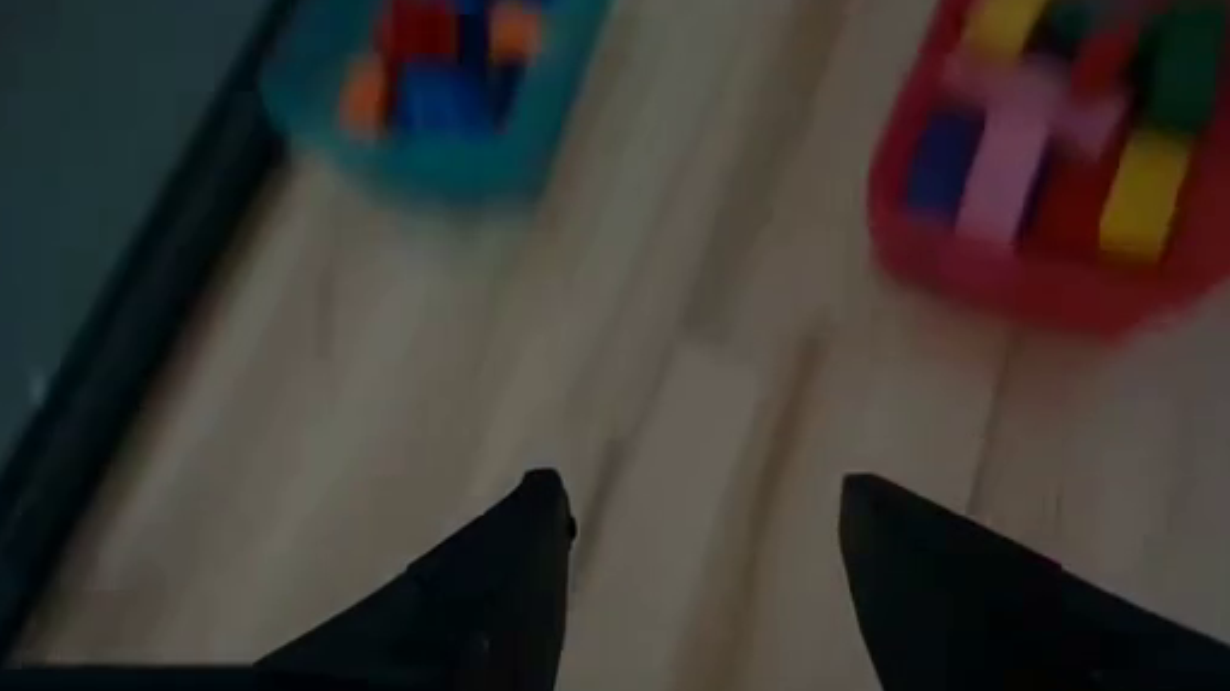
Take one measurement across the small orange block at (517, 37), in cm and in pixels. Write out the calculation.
Actual span ≈ 3.0 cm
Opposite edges: (517, 1), (517, 61)
Span in pixels = 61 - 1 = 60 px
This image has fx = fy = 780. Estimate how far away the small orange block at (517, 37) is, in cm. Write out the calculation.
Depth = focal length × actual span / span in pixels = 780 × 3.0 / 60 = 39.0 cm
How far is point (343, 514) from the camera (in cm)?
35.5
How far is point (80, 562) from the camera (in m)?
0.371
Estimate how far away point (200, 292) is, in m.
0.409
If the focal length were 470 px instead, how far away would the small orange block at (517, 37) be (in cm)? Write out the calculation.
Depth = focal length × actual span / span in pixels = 470 × 3.0 / 60 = 23.5 cm
